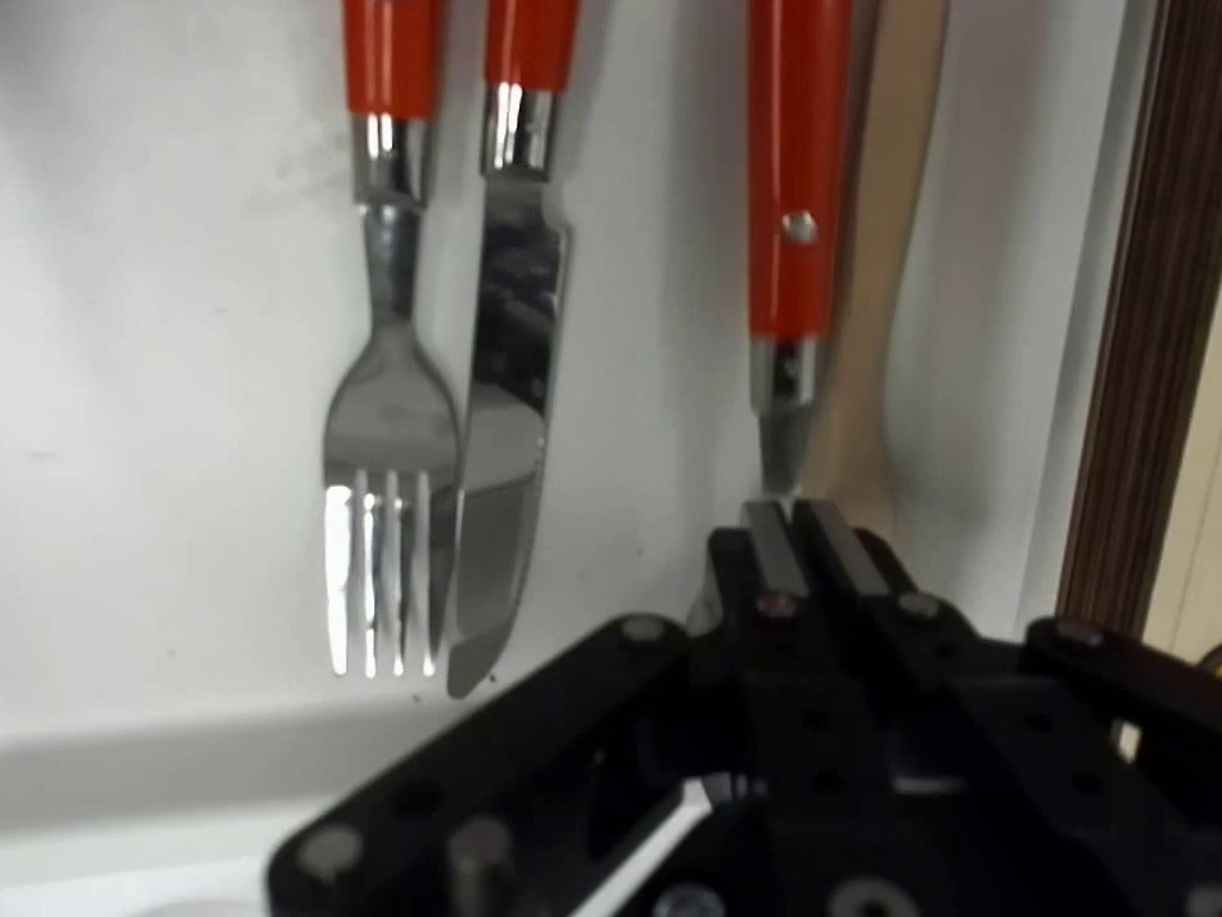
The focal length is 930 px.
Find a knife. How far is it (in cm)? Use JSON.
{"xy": [527, 74], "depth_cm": 14.5}
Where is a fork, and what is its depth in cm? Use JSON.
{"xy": [391, 450], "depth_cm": 17.2}
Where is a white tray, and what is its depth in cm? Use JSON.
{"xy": [85, 301], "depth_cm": 16.1}
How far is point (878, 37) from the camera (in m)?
0.149
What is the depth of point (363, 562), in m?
0.183
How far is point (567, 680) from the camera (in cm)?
11.0
